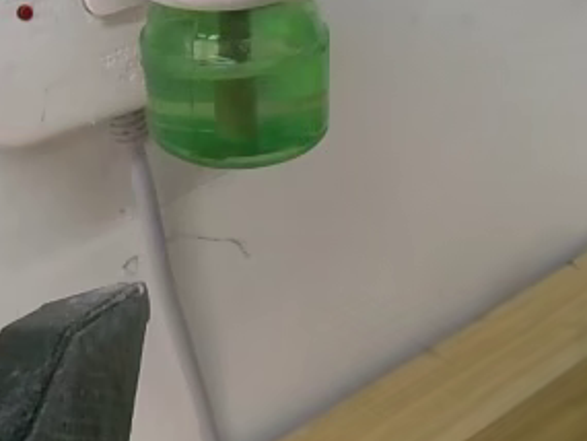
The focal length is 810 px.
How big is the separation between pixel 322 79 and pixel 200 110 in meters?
0.03

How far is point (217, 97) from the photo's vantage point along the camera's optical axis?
167mm

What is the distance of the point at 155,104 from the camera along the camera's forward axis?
6.95 inches

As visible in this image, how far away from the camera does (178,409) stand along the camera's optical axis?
0.31 metres

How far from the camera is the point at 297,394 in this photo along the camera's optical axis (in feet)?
1.12

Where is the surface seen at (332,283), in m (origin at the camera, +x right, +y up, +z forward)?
(0.016, -0.025, 0.328)

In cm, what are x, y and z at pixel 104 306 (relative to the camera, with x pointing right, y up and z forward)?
(-2.1, -1.0, 9.3)

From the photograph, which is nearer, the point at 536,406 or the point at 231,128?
the point at 231,128

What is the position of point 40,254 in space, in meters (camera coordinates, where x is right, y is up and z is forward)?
(-0.077, -0.010, 0.250)

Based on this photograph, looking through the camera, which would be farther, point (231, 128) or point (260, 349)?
point (260, 349)

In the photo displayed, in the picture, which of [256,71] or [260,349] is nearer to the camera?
[256,71]

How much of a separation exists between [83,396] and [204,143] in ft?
0.33

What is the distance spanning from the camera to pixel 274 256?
30.3cm

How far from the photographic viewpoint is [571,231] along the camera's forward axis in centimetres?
41.2

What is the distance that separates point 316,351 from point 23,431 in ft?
0.90

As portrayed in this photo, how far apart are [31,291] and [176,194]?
0.05 m

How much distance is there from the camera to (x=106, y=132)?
24.4cm

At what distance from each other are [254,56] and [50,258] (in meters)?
0.12

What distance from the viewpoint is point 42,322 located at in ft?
0.28

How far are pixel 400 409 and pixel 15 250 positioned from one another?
7.06 inches

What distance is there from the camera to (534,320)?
0.38 m
